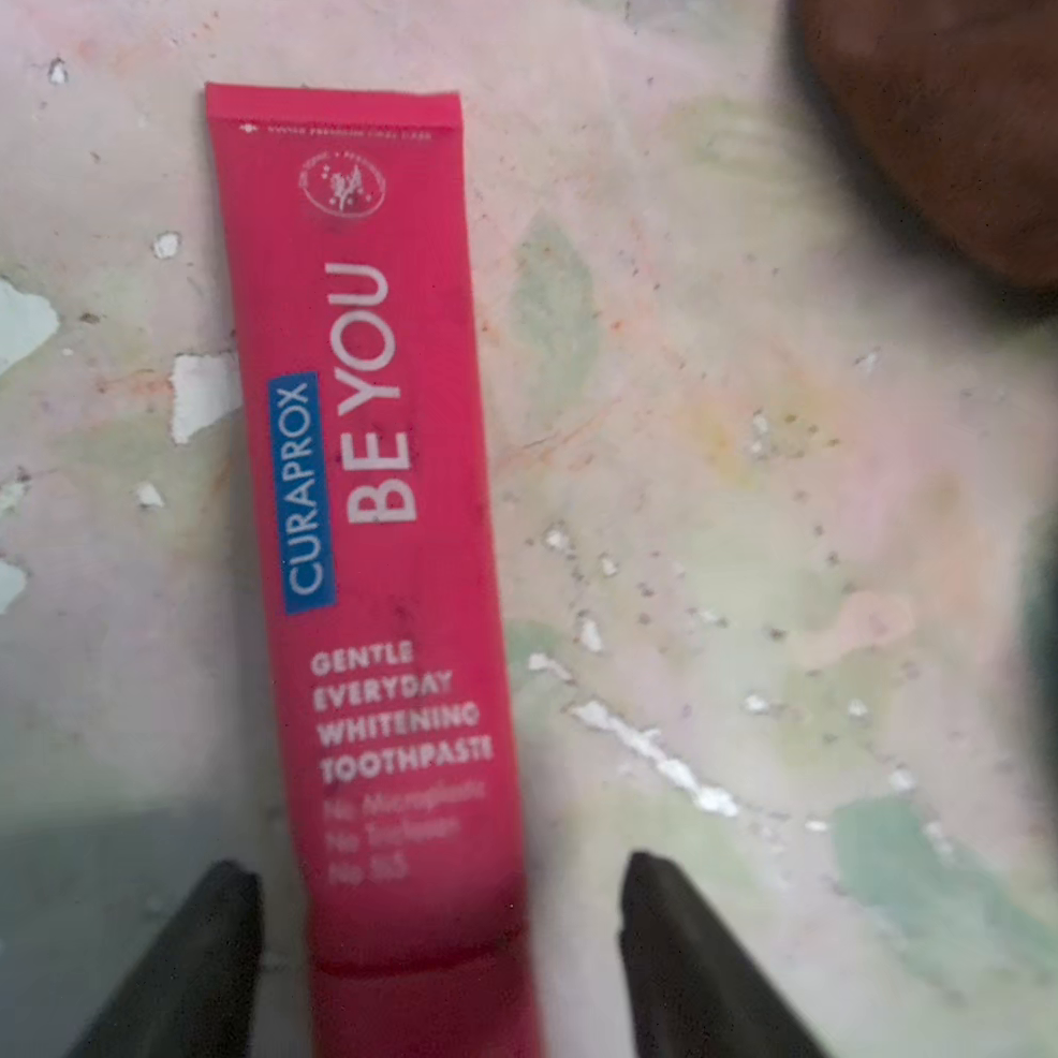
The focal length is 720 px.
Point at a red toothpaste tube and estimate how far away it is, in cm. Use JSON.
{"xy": [336, 165], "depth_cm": 11.7}
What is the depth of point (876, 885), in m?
0.120
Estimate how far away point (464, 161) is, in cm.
13.4
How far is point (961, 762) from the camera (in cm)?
12.9
